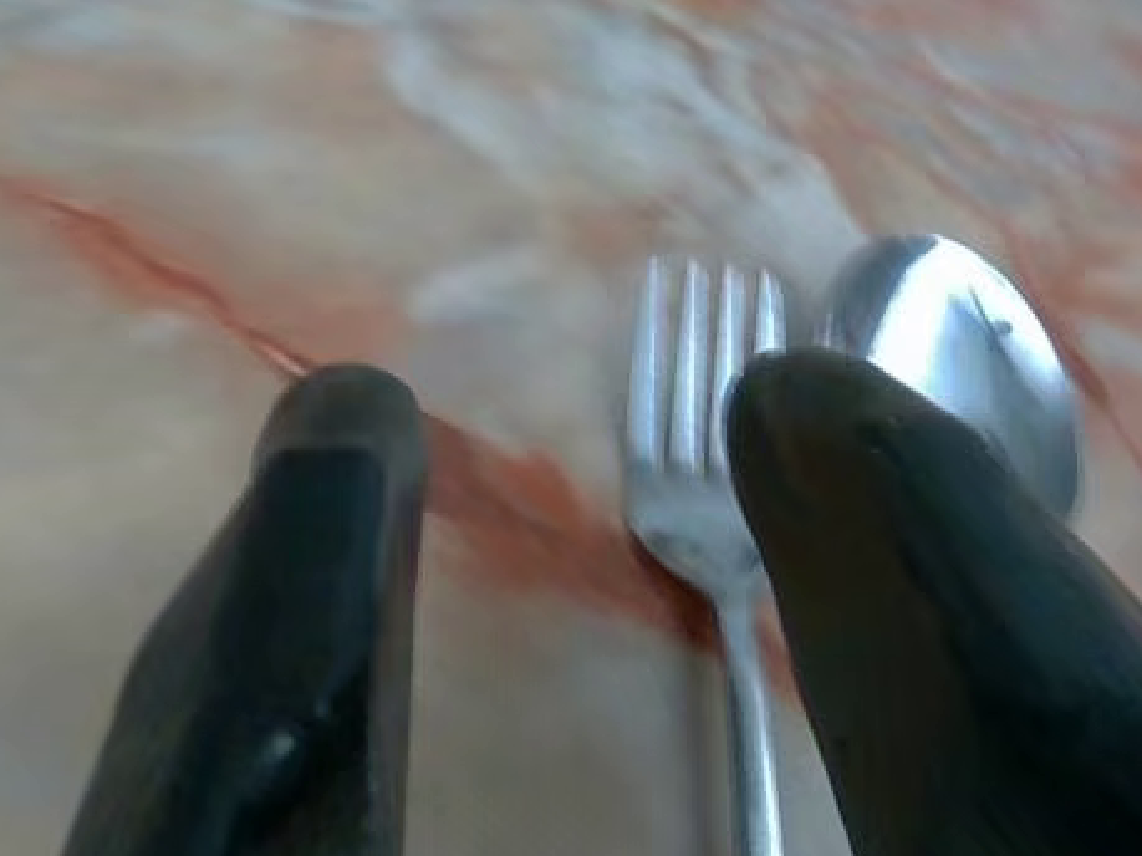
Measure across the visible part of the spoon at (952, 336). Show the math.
Actual size: about 4.4 cm
Edge pixels: (850, 262), (1079, 429)
Size in the image = sqrt((1079 - 850)^2 + (429 - 262)^2) = 283 px
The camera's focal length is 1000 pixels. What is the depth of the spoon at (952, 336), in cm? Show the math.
Depth = focal length * actual size / size in the image = 1000 * 4.4 / 283 = 15.5 cm
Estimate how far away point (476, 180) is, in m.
0.200
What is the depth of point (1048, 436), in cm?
15.4
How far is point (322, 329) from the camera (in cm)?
16.9
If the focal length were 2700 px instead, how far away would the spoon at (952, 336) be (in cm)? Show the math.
Depth = focal length * actual size / size in the image = 2700 * 4.4 / 283 = 42.0 cm
